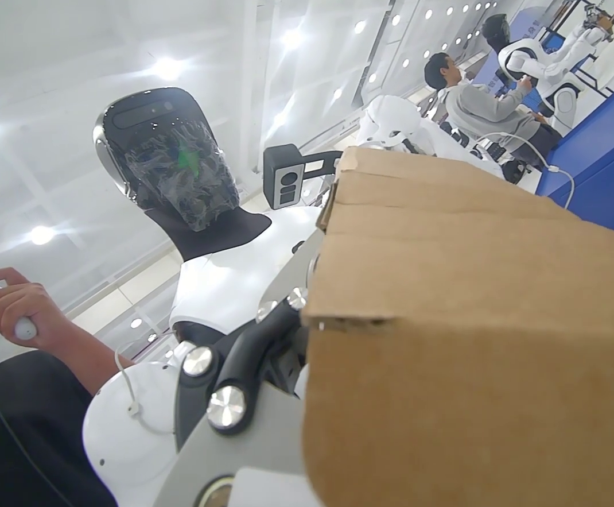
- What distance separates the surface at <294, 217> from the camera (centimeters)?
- Around 45.0 centimeters.
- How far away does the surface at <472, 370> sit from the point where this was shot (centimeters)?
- Around 5.3 centimeters.
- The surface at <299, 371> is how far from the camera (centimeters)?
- Around 8.8 centimeters.
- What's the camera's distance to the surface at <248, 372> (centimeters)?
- Around 7.1 centimeters.
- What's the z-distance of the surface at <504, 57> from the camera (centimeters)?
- Around 162.4 centimeters.
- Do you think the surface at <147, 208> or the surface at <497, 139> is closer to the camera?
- The surface at <147, 208>.
